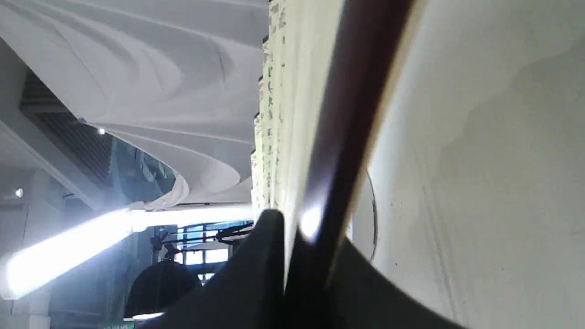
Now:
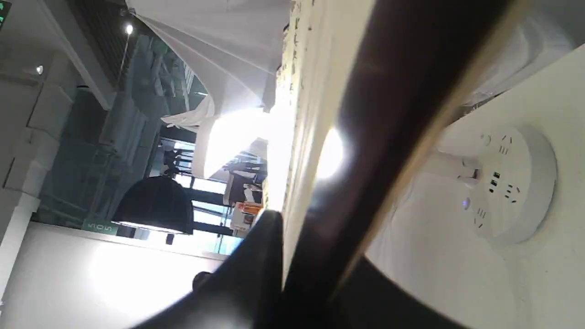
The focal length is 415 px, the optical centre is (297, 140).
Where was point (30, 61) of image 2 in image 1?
[13, 186]
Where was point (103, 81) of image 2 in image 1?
[87, 184]
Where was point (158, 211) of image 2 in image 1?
[167, 296]
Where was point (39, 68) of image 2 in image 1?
[19, 191]
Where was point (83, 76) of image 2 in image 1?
[67, 186]
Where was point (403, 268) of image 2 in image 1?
hidden
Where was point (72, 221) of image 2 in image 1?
out of view
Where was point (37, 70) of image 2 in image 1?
[17, 193]
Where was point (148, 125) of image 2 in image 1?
hidden
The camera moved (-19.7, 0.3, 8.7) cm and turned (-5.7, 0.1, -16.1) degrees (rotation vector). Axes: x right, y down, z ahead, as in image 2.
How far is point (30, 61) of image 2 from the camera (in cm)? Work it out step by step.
Same point in image 1: (13, 186)
Lens distortion: small
Without the rotation = (13, 186) rotated by (5.7, -0.1, 16.1) degrees = (15, 64)
Shift in x = 15 − 30 = -15 px
Pixels from centre = 15 − 297 = -282 px
Depth = (focal length × move right − pixels from centre × move ahead) / shift = (415 × (-19.7) − (-282) × 8.7) / (-15) = (-8175.5 − (-2453.4)) / (-15) = -5722.1 / (-15) = 381.5 cm
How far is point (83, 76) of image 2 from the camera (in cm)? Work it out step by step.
Same point in image 1: (67, 186)
Lens distortion: small
Without the rotation = (67, 186) rotated by (5.7, -0.1, 16.1) degrees = (68, 79)
Shift in x = 68 − 83 = -15 px
Pixels from centre = 68 − 297 = -229 px
Depth = (focal length × move right − pixels from centre × move ahead) / shift = (415 × (-19.7) − (-229) × 8.7) / (-15) = (-8175.5 − (-1992.3)) / (-15) = -6183.2 / (-15) = 412.2 cm
